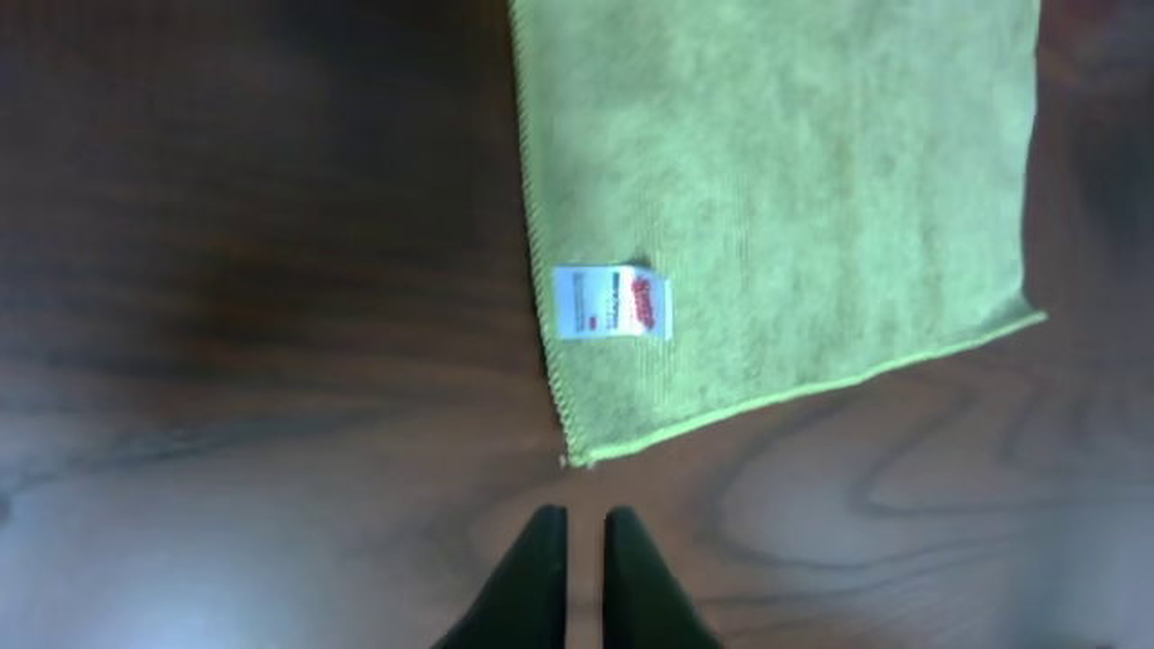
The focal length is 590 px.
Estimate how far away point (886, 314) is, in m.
0.262
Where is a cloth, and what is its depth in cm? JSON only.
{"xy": [776, 143], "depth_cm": 21.5}
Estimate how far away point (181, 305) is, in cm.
12.2
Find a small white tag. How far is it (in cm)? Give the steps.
Position in the image: (615, 300)
Endpoints: (613, 265), (613, 336)
Span in pixels = 336 - 265 = 71 px
Actual span ≈ 2.2 cm
Distance from the camera = focal length * actual span / span in pixels = 590 * 2.2 / 71 = 18.3 cm
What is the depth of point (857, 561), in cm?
26.9
